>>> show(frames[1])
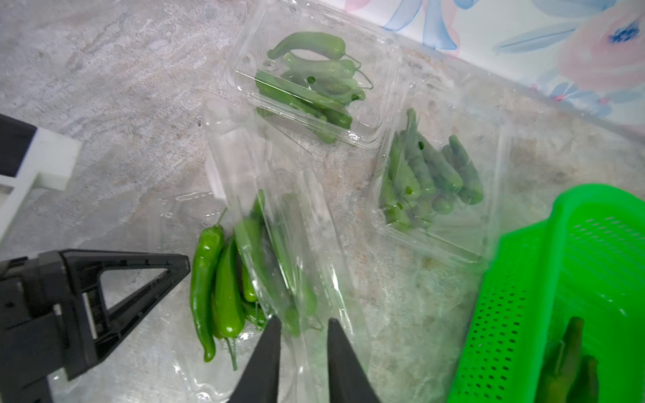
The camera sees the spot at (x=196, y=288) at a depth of 0.198 meters.
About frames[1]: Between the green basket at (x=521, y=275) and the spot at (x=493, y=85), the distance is 0.291 meters.
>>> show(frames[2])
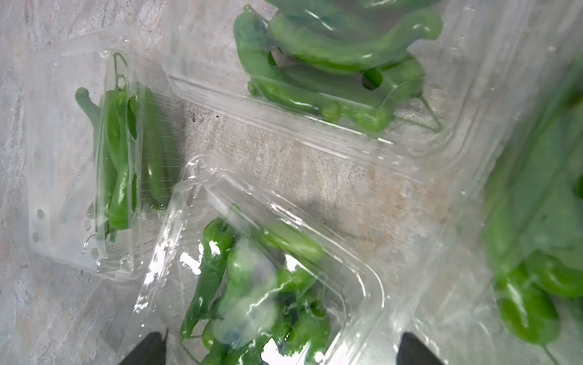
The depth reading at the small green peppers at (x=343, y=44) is 0.147 meters.
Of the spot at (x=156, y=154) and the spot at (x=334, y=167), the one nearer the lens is the spot at (x=334, y=167).
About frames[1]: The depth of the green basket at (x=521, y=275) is 0.221 meters.
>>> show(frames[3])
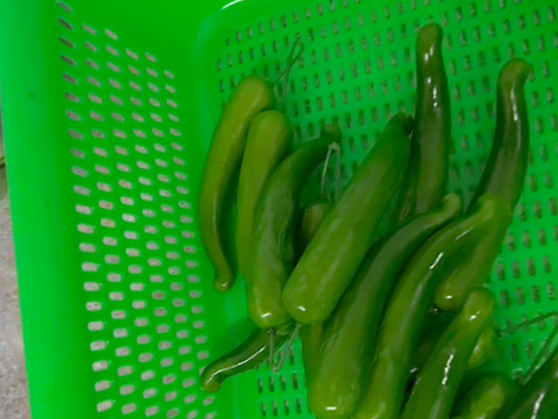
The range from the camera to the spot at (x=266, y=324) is 0.196 meters.
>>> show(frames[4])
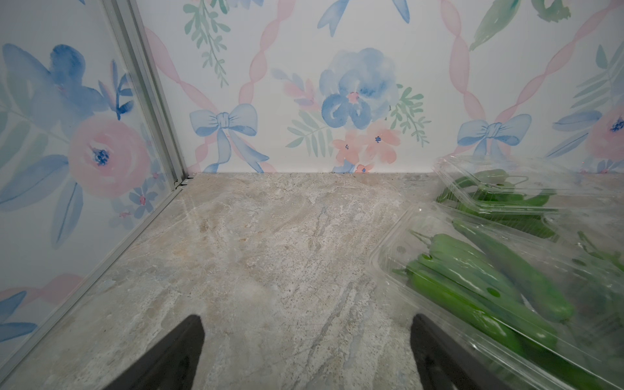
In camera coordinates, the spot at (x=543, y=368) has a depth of 0.166 meters.
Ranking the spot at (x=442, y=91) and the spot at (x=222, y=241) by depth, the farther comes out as the spot at (x=442, y=91).
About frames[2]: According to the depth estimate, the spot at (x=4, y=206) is 0.433 meters from the camera.
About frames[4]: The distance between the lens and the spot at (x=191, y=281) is 0.254 meters.
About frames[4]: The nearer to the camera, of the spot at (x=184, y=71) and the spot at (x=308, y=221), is the spot at (x=308, y=221).
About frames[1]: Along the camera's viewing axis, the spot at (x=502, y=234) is 0.294 meters out.
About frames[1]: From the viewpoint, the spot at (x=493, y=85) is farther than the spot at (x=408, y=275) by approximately 0.093 meters.
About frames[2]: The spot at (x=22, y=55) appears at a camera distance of 0.391 meters.
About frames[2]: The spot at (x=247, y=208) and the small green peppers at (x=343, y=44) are 0.137 meters apart.
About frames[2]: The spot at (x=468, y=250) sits 0.169 meters from the camera.
